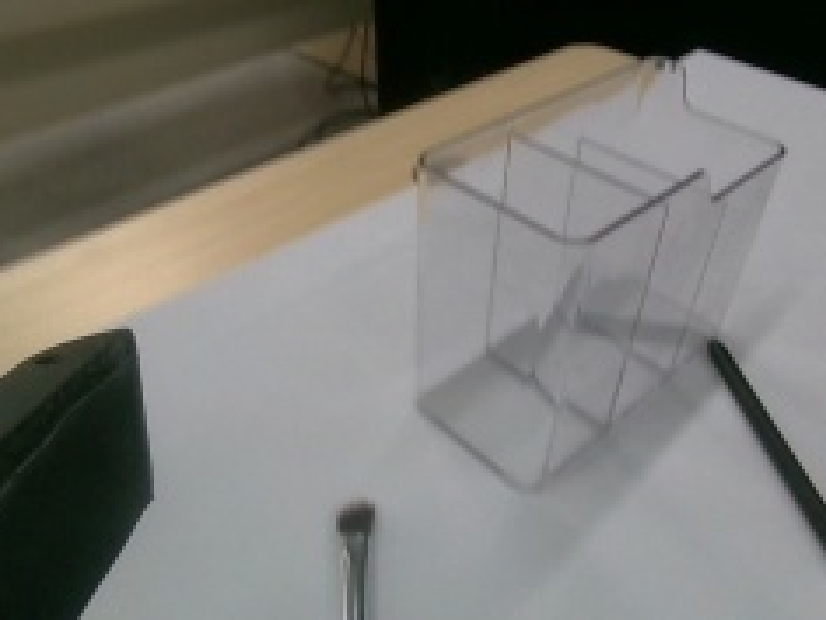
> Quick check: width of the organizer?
Something like 14.8 centimetres.
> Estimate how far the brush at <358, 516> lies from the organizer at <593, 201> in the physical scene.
I'd say 12.2 centimetres.
